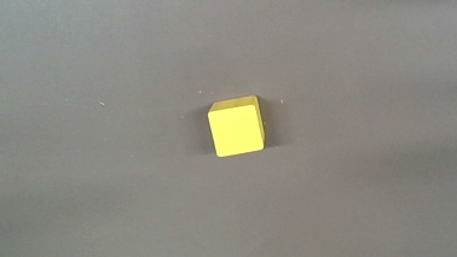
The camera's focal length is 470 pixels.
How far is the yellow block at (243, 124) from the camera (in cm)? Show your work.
Real span ≈ 5.3 cm
Opposite edges: (211, 131), (262, 121)
Apparent span = √((262 - 211)² + (131 - 121)²) = 52 px
Distance from the camera = focal length × real span / apparent span = 470 × 5.3 / 52 = 47.9 cm
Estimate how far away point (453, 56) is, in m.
0.513
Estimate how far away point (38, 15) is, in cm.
49.9
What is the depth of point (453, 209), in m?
0.555
